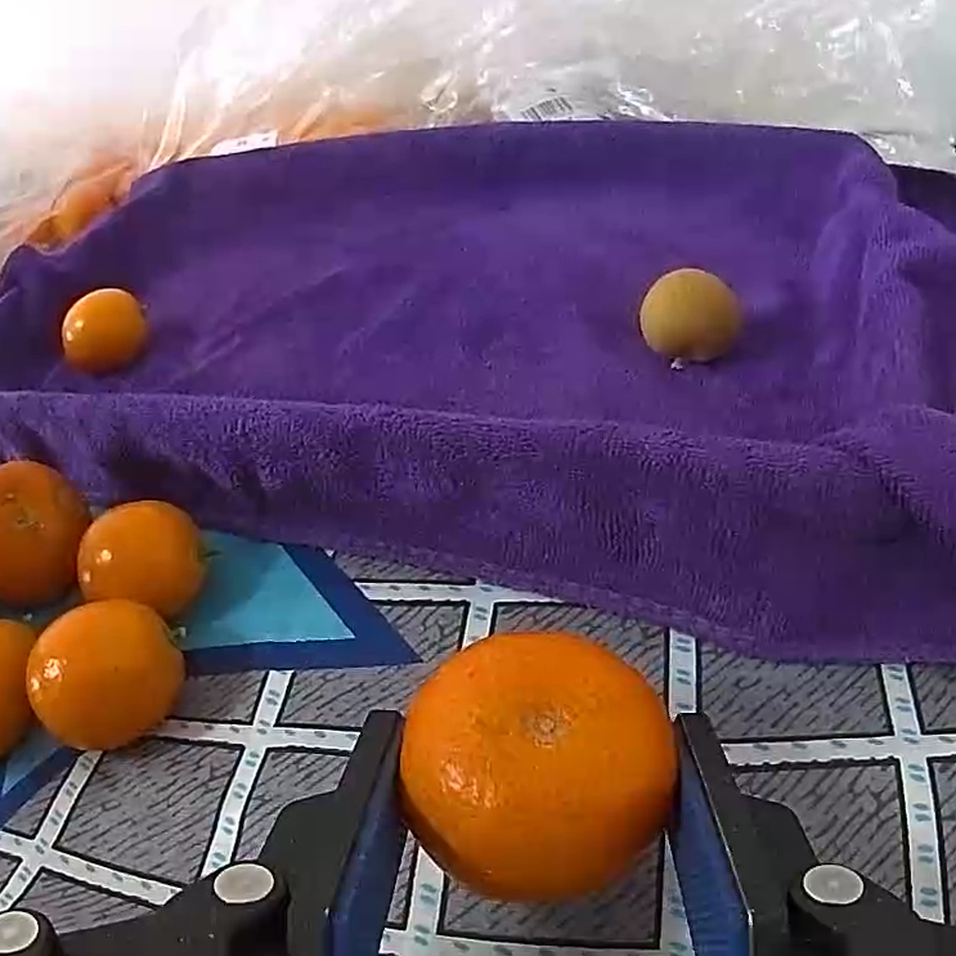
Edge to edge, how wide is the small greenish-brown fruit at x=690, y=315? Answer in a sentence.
The estimated width of the small greenish-brown fruit at x=690, y=315 is 28 millimeters.
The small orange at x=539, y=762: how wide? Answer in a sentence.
A grasp on the small orange at x=539, y=762 requires a jaw opening of about 37 millimeters.
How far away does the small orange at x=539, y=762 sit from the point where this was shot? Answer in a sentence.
The depth of the small orange at x=539, y=762 is 98 millimeters.
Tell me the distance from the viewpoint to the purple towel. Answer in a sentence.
In camera coordinates, the purple towel has a depth of 239 millimeters.
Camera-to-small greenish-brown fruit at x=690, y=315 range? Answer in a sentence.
Along the camera's viewing axis, the small greenish-brown fruit at x=690, y=315 is 205 millimeters out.
